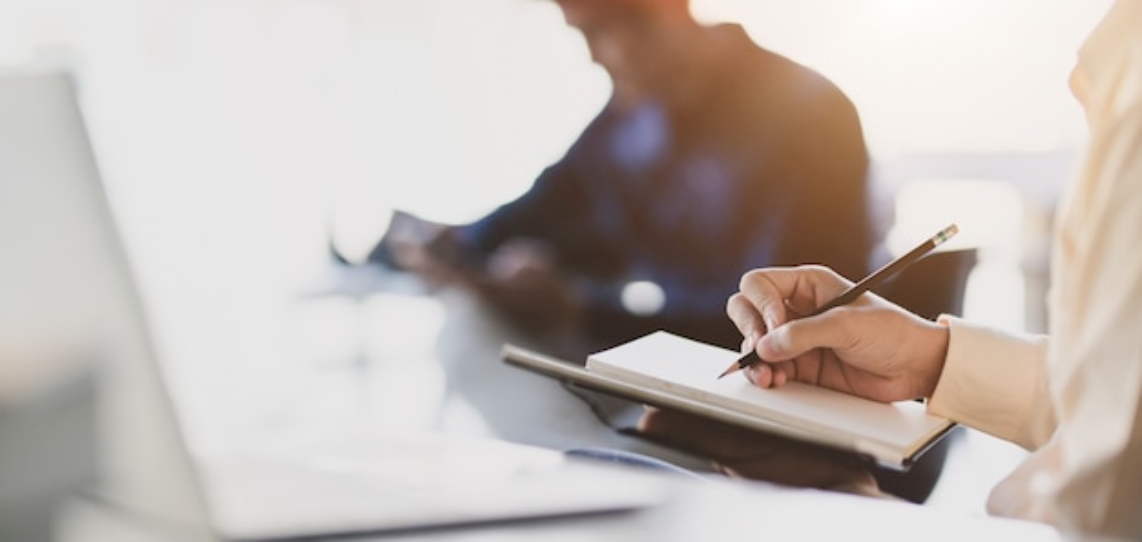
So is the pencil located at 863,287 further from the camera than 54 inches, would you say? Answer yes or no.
no

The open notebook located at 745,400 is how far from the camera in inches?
27.6

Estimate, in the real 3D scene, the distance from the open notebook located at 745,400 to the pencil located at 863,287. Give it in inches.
4.2

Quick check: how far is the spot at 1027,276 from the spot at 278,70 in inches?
20.2

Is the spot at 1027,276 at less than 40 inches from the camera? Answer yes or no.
yes

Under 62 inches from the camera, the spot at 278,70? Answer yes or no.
yes

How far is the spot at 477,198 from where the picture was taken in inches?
34.2

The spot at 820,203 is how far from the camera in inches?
32.0

